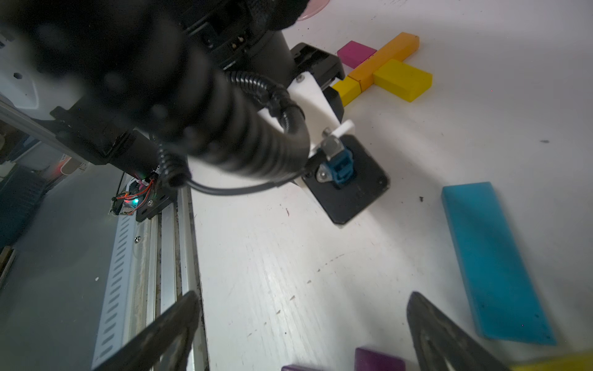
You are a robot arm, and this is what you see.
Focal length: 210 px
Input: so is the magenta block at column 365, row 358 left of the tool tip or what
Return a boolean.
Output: False
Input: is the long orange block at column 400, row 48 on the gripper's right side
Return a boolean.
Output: True
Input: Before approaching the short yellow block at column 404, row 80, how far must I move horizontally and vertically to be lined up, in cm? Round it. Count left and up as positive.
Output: [-12, +8]
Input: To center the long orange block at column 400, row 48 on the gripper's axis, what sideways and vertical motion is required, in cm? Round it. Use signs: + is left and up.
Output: [-13, +11]
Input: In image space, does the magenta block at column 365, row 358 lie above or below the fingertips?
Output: Below
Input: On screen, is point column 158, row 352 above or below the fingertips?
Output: Below
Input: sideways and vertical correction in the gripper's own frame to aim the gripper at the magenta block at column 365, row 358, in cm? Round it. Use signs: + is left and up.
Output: [-4, -7]
